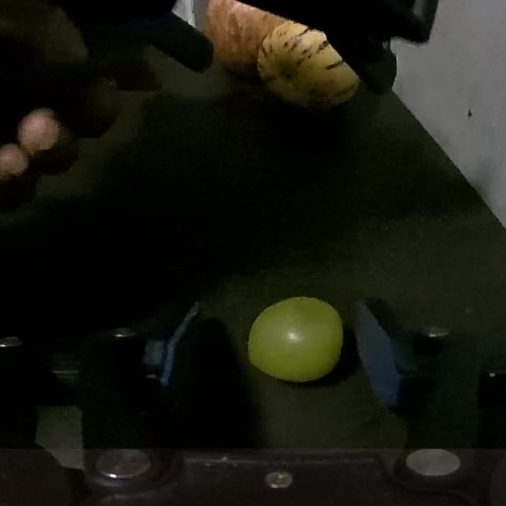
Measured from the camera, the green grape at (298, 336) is 14.5 cm away.
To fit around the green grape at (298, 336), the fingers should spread 2.7 cm.
